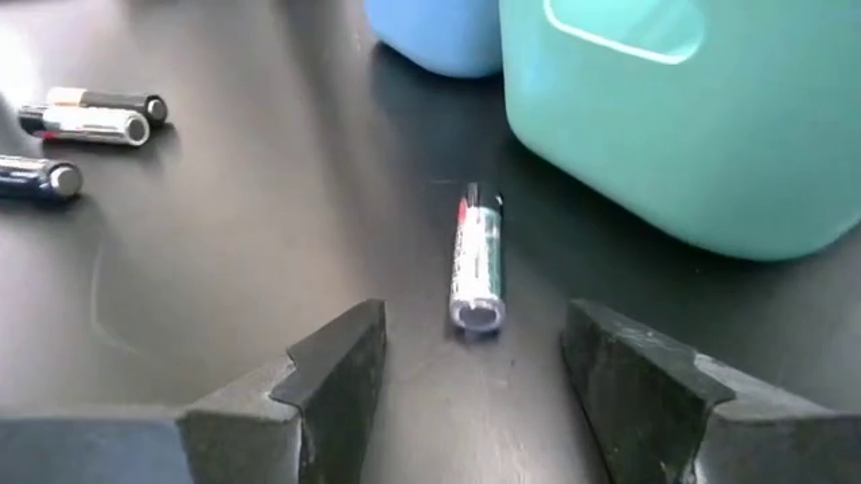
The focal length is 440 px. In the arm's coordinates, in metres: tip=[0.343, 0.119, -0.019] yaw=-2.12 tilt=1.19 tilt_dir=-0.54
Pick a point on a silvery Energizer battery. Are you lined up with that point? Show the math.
Silvery Energizer battery: at (476, 304)
Going straight down, the gripper lands at: (476, 321)
Gap right in the picture: about -0.001 m
Gap up in the picture: about -0.008 m, ignoring height (the point only appears above the landing spot because of the viewpoint)
Picture right, in the arm's axes = (cos(yaw), sin(yaw)) = (cos(-2.12), sin(-2.12)) = (-0.522, -0.853)
Picture up, in the arm's axes = (-sin(yaw), cos(yaw)) = (0.853, -0.522)
Move = gap right * picture right + gap up * picture up = -0.001 * (-0.522, -0.853) + (-0.008) * (0.853, -0.522) = (-0.006, 0.005) m
New position = tip + move = (0.343, 0.119) + (-0.006, 0.005) = (0.337, 0.124) m
Length of the move = sqrt((-0.006)^2 + 0.005^2) = 0.008 m
Lined up (within 0.02 m)? 0.008 < 0.02, so yes
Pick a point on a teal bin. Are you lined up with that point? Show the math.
Teal bin: at (682, 98)
Going straight down, the gripper lands at: (476, 321)
Gap right in the picture: about 0.038 m
Gap up in the picture: about 0.013 m
Picture right, in the arm's axes = (cos(yaw), sin(yaw)) = (cos(-2.12), sin(-2.12)) = (-0.522, -0.853)
Picture up, in the arm's axes = (-sin(yaw), cos(yaw)) = (0.853, -0.522)
Move = gap right * picture right + gap up * picture up = 0.038 * (-0.522, -0.853) + 0.013 * (0.853, -0.522) = (-0.009, -0.039) m
New position = tip + move = (0.343, 0.119) + (-0.009, -0.039) = (0.334, 0.080) m
Length of the move = sqrt((-0.009)^2 + (-0.039)^2) = 0.040 m
Lined up (within 0.02 m)? 0.040 >= 0.02, so no
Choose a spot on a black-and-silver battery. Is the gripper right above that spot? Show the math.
Black-and-silver battery: at (94, 125)
Going straight down, the gripper lands at: (476, 321)
Gap right in the picture: about -0.124 m
Gap up in the picture: about 0.064 m
Picture right, in the arm's axes = (cos(yaw), sin(yaw)) = (cos(-2.12), sin(-2.12)) = (-0.522, -0.853)
Picture up, in the arm's axes = (-sin(yaw), cos(yaw)) = (0.853, -0.522)
Move = gap right * picture right + gap up * picture up = -0.124 * (-0.522, -0.853) + 0.064 * (0.853, -0.522) = (0.119, 0.072) m
New position = tip + move = (0.343, 0.119) + (0.119, 0.072) = (0.462, 0.191) m
Length of the move = sqrt(0.119^2 + 0.072^2) = 0.139 m
Lined up (within 0.02 m)? 0.139 >= 0.02, so no
